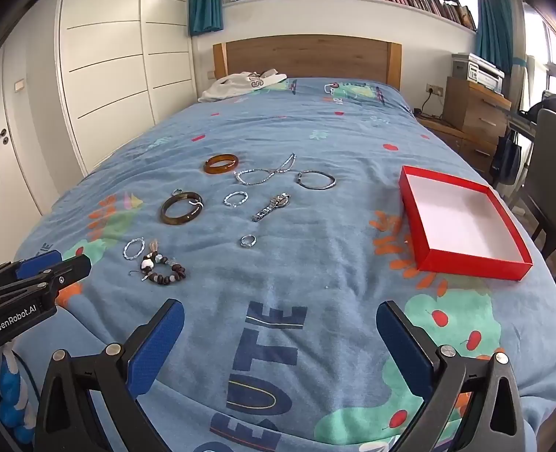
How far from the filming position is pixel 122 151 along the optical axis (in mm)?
721

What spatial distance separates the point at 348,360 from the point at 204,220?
0.27 metres

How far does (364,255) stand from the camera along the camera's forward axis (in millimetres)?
255

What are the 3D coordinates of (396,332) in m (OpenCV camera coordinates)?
(0.051, 0.045, 0.080)

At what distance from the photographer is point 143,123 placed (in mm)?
1299

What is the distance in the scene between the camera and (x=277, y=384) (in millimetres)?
162

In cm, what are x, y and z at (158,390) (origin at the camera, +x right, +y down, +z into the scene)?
(-11.6, 15.6, 15.2)

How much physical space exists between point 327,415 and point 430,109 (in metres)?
2.20

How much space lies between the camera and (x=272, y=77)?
4.360 feet

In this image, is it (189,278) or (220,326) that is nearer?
(220,326)

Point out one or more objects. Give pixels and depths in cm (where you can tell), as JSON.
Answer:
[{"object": "amber bangle", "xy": [221, 163]}, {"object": "twisted silver hoop", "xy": [133, 248]}, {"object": "empty red box", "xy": [463, 226], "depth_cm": 28.0}, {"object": "watch", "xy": [271, 206], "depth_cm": 33.9}, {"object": "ring", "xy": [248, 240]}, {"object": "chain necklace", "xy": [266, 173]}]

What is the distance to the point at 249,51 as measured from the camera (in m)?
1.50

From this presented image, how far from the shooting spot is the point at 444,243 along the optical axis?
0.849ft

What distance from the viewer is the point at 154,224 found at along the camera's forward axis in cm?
33.3

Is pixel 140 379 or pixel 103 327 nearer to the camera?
pixel 140 379

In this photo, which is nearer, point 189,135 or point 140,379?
point 140,379

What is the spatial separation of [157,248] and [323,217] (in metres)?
0.24

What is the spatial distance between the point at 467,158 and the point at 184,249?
1.98m
